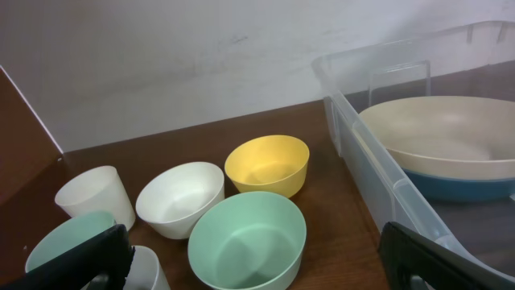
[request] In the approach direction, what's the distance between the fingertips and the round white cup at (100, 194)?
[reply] The round white cup at (100, 194) is 18.7 cm ahead.
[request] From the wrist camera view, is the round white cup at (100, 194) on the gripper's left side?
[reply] Yes.
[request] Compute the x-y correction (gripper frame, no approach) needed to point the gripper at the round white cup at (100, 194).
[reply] In the gripper's own frame, pointing the fingers straight at the round white cup at (100, 194) calls for a shift of 19.2 cm left and 12.1 cm down.
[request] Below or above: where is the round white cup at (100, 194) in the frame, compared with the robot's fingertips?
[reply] The round white cup at (100, 194) appears above the robot's fingertips in the frame.
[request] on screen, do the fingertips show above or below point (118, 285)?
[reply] The fingertips appear above point (118, 285) in the picture.
